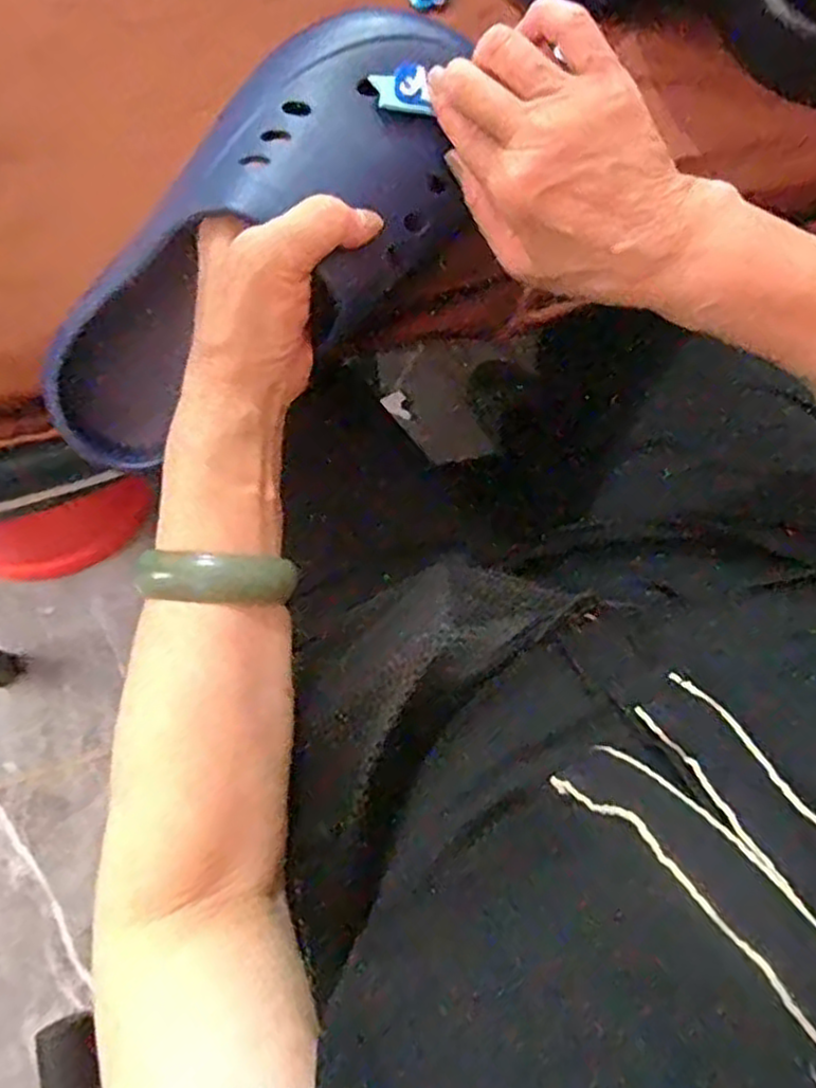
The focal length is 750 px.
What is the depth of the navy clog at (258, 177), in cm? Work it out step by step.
Edge pixels: (459, 33), (91, 463)
Real size ~ 25.6 cm
Size in the image = sqrt((459 - 91)**2 + (463 - 33)**2) = 566 px
Depth = focal length * real size / size in the image = 750 * 25.6 / 566 = 33.9 cm
